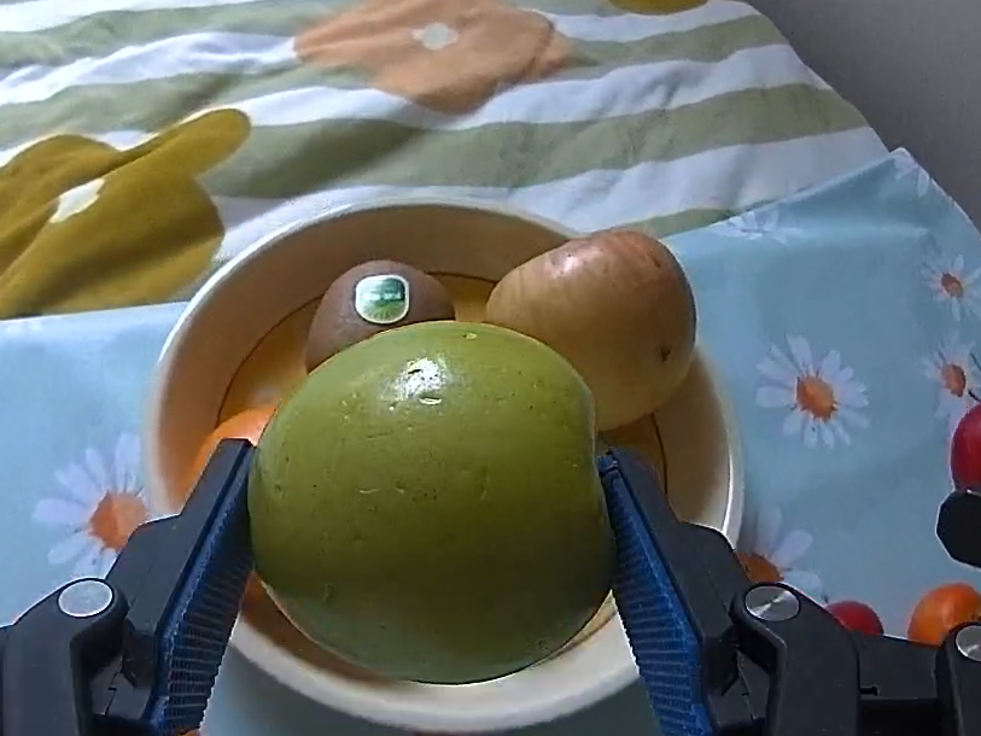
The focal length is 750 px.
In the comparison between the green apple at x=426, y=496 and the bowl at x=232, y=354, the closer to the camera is the green apple.
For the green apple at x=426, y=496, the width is 4.7 centimeters.
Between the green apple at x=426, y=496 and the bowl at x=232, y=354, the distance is 19.1 centimeters.
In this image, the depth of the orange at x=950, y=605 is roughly 20.5 centimeters.
